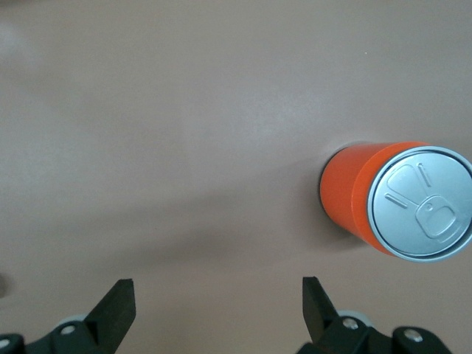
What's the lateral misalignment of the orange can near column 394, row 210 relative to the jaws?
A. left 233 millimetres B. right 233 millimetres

B. right 233 millimetres

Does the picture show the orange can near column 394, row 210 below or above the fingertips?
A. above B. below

A. above

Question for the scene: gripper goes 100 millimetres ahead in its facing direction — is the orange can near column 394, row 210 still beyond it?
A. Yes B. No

A. Yes

